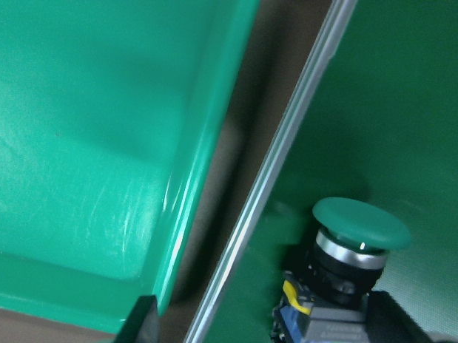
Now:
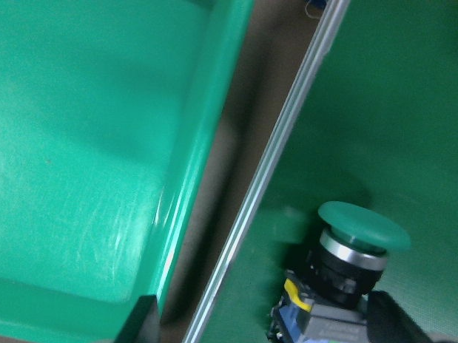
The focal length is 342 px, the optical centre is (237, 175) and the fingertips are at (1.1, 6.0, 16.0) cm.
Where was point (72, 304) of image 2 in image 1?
[82, 280]
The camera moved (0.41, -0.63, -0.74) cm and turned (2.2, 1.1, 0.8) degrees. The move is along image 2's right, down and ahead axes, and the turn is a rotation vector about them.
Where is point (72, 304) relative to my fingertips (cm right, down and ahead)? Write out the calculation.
Match in image 1: (82, 280)
Lens distortion: small
Without the rotation = (82, 280) rotated by (-2.2, -1.1, -0.8) degrees = (74, 298)
Shift in y = 298 − 304 = -6 px, too small to triangulate
Estimated depth ≈ 21.9 cm
Right of the camera = (x − centre x) × depth / focal length = (72 − 237) × 21.9 / 342 = -10.6 cm
Down from the camera = (y − centre y) × depth / focal length = (304 − 175) × 21.9 / 342 = 8.3 cm
From the fingertips = (right, down, depth) − fingertips = (-10.6, 8.3, 21.9) − (1.1, 6.0, 16.0) = (-11.7, 2.3, 5.9) cm
Between the fingers? no
